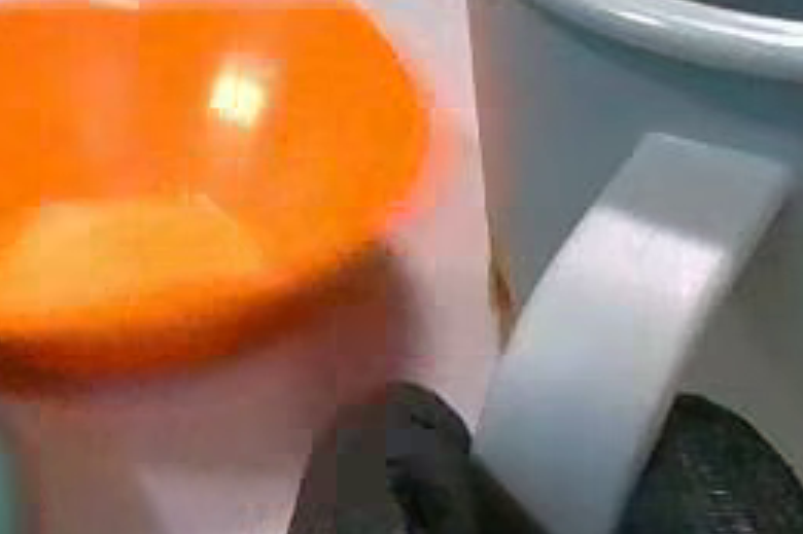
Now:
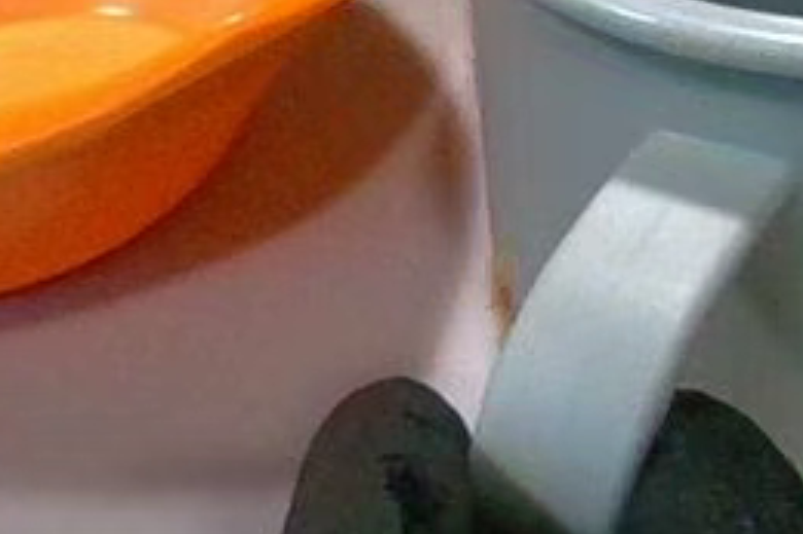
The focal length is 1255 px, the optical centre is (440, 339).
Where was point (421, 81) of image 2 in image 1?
[396, 260]
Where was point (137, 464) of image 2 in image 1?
[251, 467]
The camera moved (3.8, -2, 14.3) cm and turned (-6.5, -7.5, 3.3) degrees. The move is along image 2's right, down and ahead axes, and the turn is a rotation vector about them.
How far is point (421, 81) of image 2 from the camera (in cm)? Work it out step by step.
Same point in image 1: (396, 260)
Lens distortion: small
Without the rotation = (396, 260) rotated by (6.5, 7.5, -3.3) degrees = (553, 113)
Parallax in x = 553 − 421 = 132 px
Pixels from centre = 553 − 440 = 113 px
Depth = (focal length × move right − pixels from centre × move ahead) / parallax = (1255 × 3.8 − 113 × 14.3) / 132 = (4769 − 1615.9) / 132 = 3153.1 / 132 = 23.9 cm
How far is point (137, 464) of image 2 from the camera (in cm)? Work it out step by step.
Same point in image 1: (251, 467)
Lens distortion: small
Without the rotation = (251, 467) rotated by (6.5, 7.5, -3.3) degrees = (421, 329)
Parallax in x = 421 − 137 = 284 px
Pixels from centre = 421 − 440 = -19 px
Depth = (focal length × move right − pixels from centre × move ahead) / parallax = (1255 × 3.8 − (-19) × 14.3) / 284 = (4769 − (-271.7)) / 284 = 5040.7 / 284 = 17.7 cm
